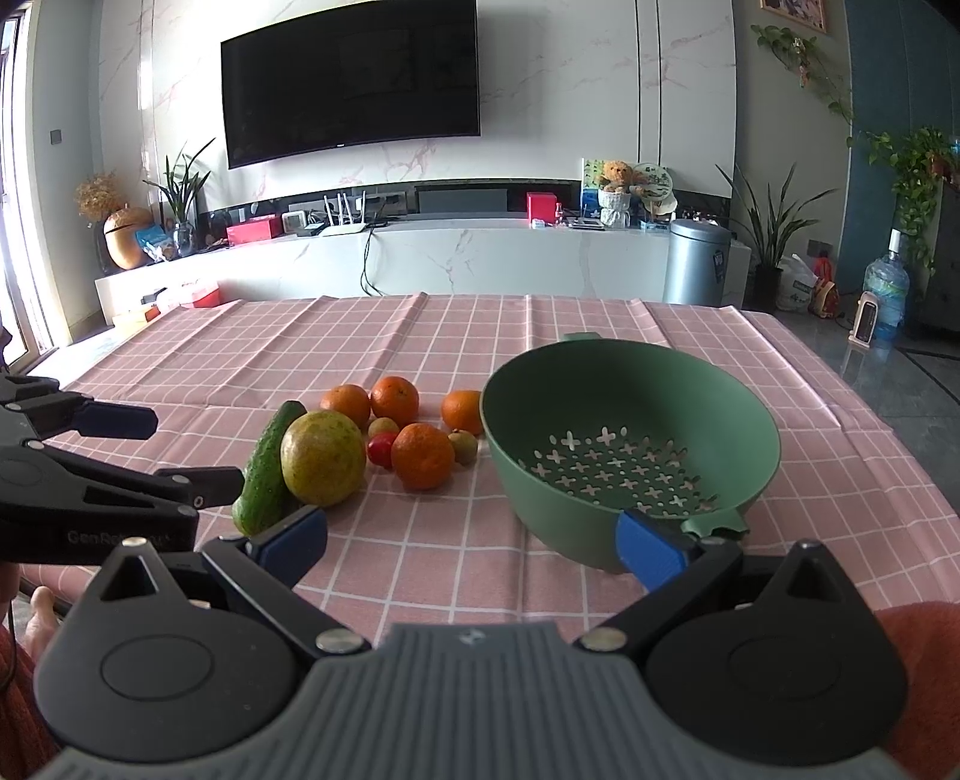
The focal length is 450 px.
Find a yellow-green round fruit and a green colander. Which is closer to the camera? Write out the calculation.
Yellow-green round fruit: pixel (321, 450), depth ≈ 28.2 cm
Green colander: pixel (594, 426), depth ≈ 36.6 cm
Compare the depths: 28.2 < 36.6
Answer: yellow-green round fruit
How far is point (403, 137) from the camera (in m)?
1.639
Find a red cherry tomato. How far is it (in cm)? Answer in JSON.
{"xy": [378, 448], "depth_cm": 33.9}
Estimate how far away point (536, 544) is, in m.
0.280
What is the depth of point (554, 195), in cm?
182.4
